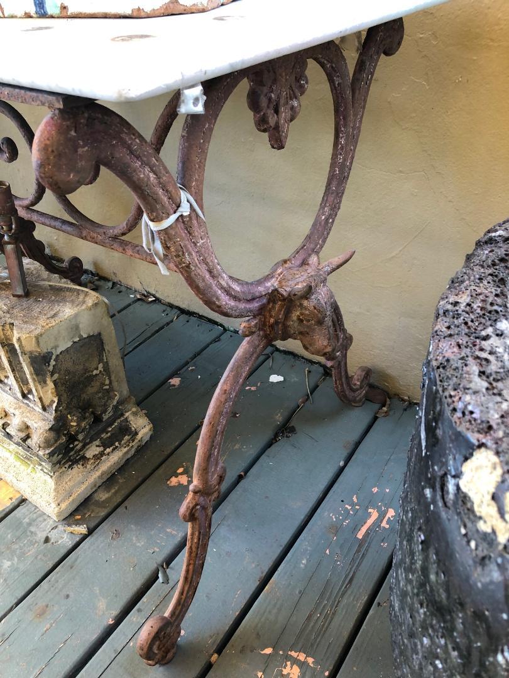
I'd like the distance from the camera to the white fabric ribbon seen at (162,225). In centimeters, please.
About 82.4 cm
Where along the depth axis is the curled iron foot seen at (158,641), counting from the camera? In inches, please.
About 39.8 in
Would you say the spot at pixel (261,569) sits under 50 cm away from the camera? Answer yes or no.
No
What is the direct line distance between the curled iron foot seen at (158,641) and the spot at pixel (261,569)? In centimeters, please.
About 19.1 cm
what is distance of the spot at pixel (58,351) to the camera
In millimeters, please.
About 1159 mm
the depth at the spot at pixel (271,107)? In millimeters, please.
About 876 mm
